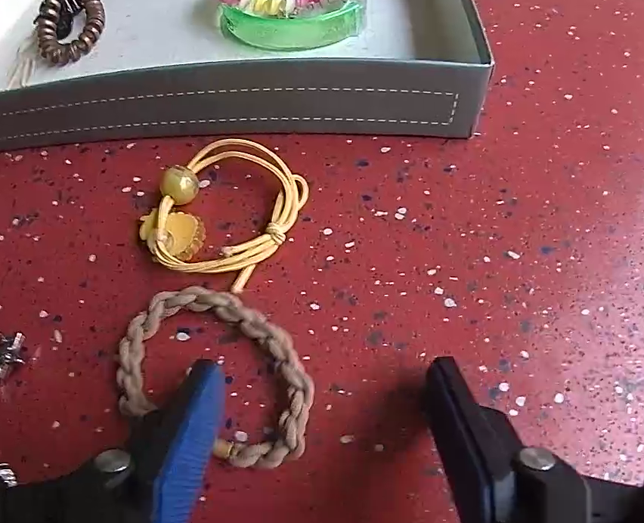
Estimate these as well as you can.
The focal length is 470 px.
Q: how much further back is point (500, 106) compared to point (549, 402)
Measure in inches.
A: 2.3
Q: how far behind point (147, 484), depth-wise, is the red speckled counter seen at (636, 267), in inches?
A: 2.8
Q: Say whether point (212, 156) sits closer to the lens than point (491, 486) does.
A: No
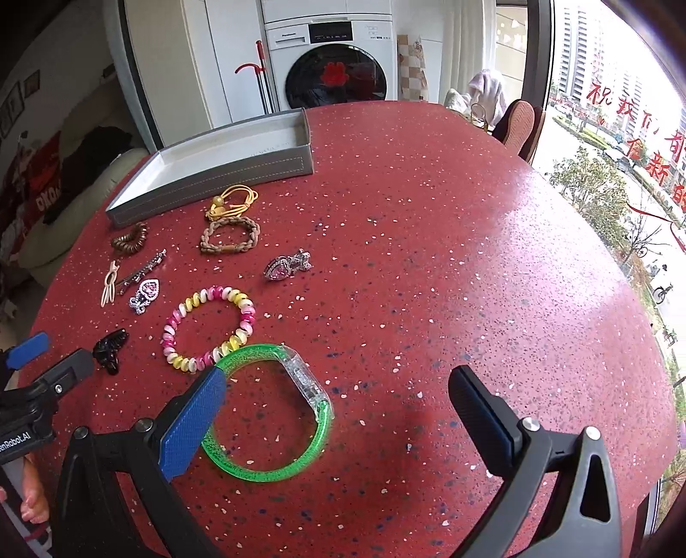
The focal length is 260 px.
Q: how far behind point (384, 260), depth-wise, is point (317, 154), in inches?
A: 4.8
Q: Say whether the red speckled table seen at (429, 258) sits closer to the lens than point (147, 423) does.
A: No
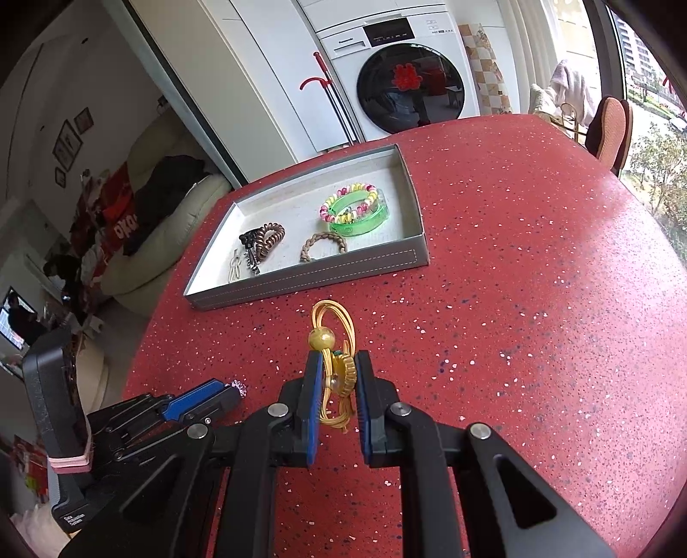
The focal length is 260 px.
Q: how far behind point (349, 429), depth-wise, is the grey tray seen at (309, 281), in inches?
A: 3.5
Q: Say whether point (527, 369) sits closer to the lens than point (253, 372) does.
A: Yes
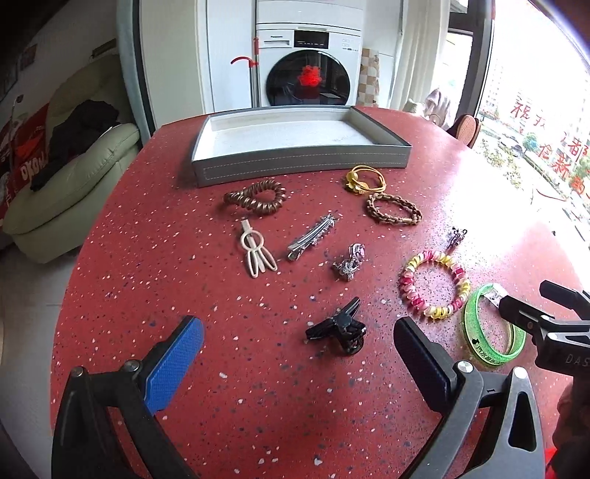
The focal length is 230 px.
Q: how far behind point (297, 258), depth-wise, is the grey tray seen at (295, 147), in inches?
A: 2.3
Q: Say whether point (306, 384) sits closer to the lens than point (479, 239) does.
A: Yes
